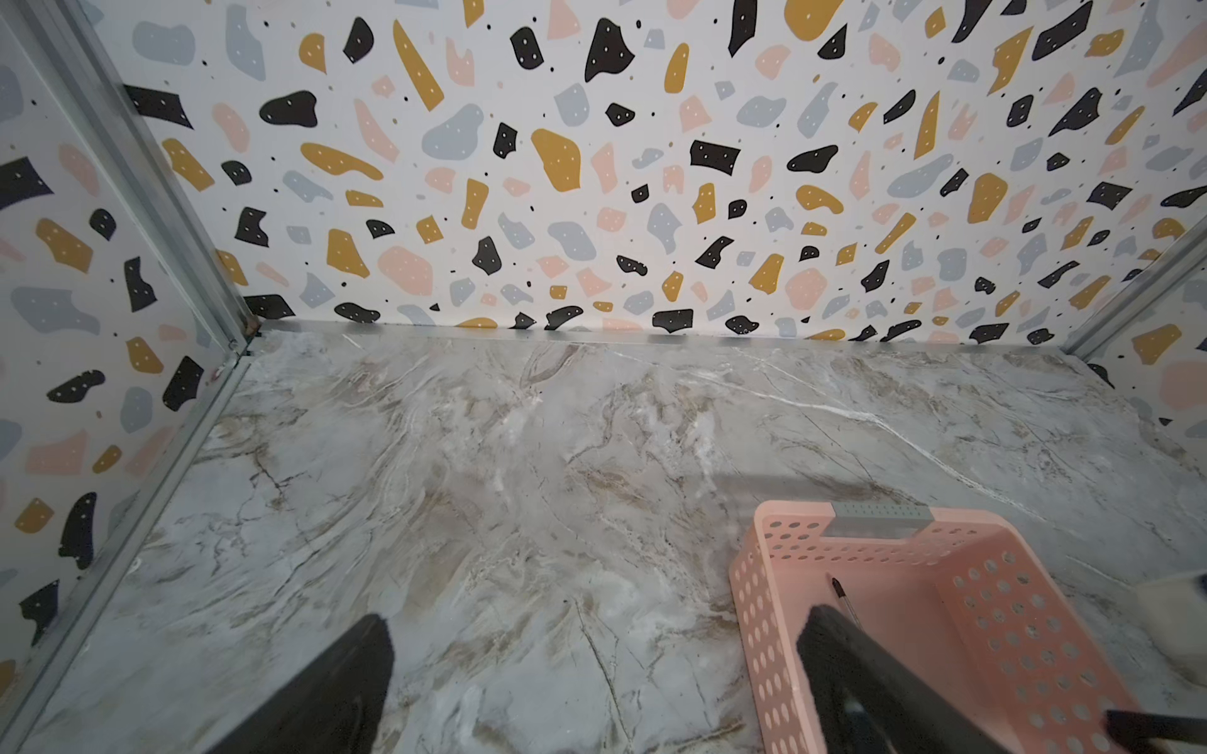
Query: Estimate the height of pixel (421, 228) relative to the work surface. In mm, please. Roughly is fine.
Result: 103 millimetres
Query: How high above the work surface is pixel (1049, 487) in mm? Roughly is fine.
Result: 0 millimetres
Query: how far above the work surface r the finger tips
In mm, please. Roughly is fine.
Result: 239 millimetres
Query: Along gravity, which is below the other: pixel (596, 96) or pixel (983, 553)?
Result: Pixel (983, 553)
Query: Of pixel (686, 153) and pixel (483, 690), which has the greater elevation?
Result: Pixel (686, 153)
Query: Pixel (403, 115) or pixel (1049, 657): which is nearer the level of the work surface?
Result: Pixel (1049, 657)
